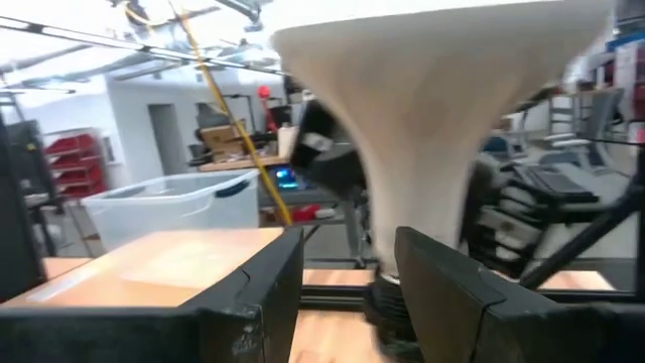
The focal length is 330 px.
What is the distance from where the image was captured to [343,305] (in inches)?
29.24

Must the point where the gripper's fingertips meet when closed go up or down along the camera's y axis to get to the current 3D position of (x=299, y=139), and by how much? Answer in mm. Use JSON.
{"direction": "up", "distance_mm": 56}

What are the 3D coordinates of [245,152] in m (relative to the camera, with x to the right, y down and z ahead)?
(-0.637, -0.254, 2.609)

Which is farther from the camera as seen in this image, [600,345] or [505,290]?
[505,290]

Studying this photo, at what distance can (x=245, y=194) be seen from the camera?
3.018 ft

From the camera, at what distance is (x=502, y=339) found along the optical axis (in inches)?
2.16

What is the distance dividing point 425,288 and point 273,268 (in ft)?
0.129

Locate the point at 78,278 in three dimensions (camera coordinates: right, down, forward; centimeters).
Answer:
(-79.5, 30.3, 103.8)

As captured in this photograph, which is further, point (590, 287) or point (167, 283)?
point (167, 283)

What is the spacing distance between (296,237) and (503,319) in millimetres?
56

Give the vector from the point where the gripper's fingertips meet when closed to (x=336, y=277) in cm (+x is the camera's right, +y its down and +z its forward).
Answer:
(1.9, 23.3, 77.5)

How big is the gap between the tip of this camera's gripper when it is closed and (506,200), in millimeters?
153

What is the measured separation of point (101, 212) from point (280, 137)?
5.270ft

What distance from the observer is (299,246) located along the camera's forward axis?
0.299 feet

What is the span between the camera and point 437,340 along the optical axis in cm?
7.8

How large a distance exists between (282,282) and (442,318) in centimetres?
3.8

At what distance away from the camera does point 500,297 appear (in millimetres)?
61

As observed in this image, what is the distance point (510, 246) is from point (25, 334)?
242 millimetres

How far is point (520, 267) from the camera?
0.715 feet

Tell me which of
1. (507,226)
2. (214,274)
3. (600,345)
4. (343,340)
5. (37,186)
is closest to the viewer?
(600,345)

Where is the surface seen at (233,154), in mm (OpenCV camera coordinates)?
(-735, -239, 2612)

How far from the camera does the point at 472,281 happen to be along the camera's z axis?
68mm

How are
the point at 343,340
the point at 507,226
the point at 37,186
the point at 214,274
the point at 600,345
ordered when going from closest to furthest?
the point at 600,345
the point at 507,226
the point at 343,340
the point at 214,274
the point at 37,186

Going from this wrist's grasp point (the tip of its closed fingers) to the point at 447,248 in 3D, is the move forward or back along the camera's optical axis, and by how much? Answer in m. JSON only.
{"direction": "back", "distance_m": 0.023}

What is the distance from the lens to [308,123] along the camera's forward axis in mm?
267

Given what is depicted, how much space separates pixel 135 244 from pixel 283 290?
3.226 feet
